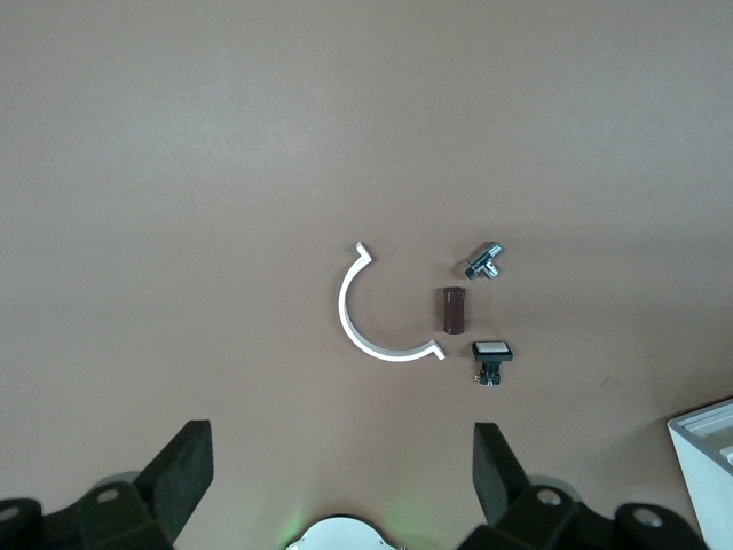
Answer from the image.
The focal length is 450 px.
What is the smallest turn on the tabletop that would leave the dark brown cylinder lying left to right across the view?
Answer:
Approximately 88°
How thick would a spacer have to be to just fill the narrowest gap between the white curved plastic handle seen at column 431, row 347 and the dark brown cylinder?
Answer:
Approximately 0.8 inches
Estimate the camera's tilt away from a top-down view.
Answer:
Approximately 13°
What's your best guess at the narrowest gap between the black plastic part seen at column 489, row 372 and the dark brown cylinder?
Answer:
Approximately 1.2 inches
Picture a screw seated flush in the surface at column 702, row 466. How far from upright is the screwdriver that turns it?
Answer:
Approximately 87°
